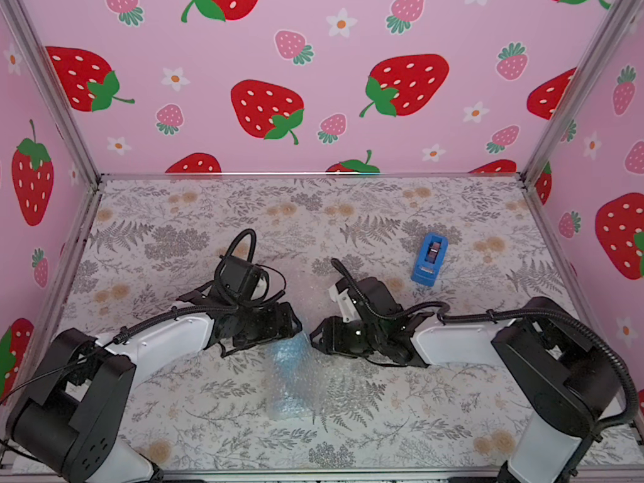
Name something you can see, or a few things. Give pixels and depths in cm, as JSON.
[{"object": "blue tape dispenser", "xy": [431, 258], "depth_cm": 102.8}]
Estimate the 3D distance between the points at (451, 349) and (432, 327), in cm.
4.5
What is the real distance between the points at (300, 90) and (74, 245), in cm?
67.9
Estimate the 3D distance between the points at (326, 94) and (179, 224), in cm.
47.8
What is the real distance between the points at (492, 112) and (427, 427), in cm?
74.8
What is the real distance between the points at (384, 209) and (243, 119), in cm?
42.3
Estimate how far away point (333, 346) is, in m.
0.814
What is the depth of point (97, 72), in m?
1.038
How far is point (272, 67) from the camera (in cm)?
102.7
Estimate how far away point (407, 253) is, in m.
1.085
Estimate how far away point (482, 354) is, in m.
0.575
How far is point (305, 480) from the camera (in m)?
0.786
